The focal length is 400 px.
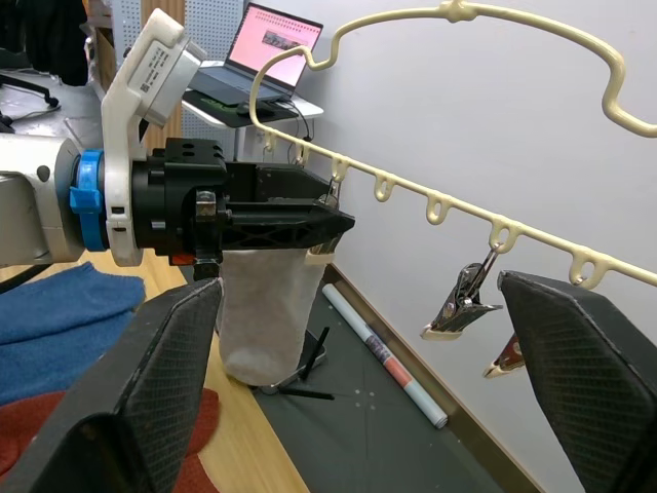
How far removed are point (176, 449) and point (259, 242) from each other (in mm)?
146

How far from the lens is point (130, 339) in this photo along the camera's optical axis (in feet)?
0.227

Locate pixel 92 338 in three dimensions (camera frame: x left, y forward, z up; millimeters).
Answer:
(222, 373, -90)

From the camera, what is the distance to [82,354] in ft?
1.164

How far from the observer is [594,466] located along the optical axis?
0.227 ft

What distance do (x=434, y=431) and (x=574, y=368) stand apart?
1.137 m

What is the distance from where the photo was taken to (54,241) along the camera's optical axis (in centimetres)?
18.5

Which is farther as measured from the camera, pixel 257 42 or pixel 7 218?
pixel 257 42

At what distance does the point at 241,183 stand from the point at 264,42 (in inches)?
47.38

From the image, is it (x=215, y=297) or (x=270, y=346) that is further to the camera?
(x=270, y=346)

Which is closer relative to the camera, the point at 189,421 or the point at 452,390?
the point at 189,421

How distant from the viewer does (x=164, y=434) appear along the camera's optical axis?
69mm

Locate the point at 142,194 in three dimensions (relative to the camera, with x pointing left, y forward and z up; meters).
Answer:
(0.089, 0.190, 0.023)

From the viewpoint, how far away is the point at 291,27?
1235 mm

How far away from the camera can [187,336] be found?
3.16 inches

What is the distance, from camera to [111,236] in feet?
0.622

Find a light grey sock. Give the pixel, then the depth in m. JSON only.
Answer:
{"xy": [266, 318], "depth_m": 0.330}

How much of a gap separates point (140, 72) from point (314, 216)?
105mm
